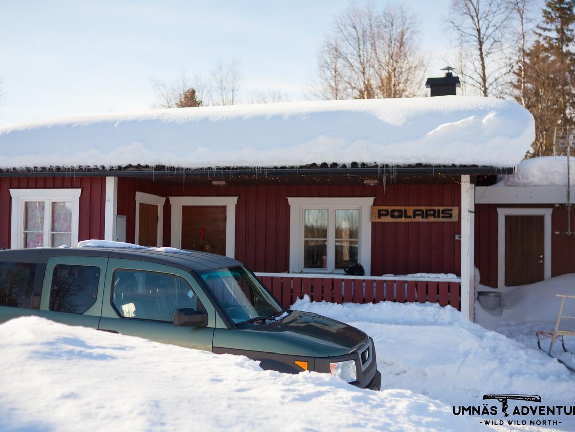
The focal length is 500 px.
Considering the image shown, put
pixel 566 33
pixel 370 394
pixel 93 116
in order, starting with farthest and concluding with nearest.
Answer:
pixel 566 33, pixel 93 116, pixel 370 394

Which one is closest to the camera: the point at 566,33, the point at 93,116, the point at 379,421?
the point at 379,421

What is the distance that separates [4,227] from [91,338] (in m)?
8.72

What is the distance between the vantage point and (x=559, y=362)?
294 inches

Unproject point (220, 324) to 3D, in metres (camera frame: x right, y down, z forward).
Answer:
(-0.58, 0.94, 4.34)

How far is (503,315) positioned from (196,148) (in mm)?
8245

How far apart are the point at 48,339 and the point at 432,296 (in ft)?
24.4

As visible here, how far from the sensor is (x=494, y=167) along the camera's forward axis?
8146mm

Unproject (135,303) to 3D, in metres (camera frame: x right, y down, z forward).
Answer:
(-1.40, 0.81, 4.61)

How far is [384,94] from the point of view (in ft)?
96.0

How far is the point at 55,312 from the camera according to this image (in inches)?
185

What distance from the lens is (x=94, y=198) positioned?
9.99m

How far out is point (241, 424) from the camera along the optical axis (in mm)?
2245

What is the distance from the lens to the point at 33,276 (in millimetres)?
4875

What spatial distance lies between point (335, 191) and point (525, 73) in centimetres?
1972

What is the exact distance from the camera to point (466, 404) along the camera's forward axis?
6.23 m

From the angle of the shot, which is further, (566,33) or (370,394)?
(566,33)

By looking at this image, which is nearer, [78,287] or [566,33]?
[78,287]

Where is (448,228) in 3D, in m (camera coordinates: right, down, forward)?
(3.37, 0.27, 10.63)

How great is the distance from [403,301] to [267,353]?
5.65 m

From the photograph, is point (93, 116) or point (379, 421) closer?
point (379, 421)

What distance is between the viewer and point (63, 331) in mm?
3293

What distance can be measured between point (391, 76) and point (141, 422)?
2941cm
